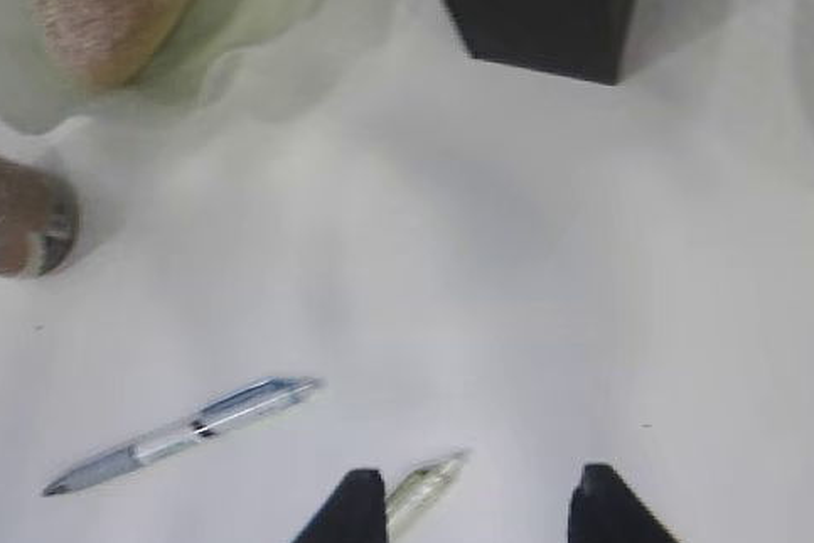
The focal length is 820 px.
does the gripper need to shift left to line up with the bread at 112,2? Yes.
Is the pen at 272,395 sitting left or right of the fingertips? left
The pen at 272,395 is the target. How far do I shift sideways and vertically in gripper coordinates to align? 9.1 cm to the left and 12.3 cm down.
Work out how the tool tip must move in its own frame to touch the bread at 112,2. 15.5 cm to the left, 4.7 cm up and 30.2 cm forward.
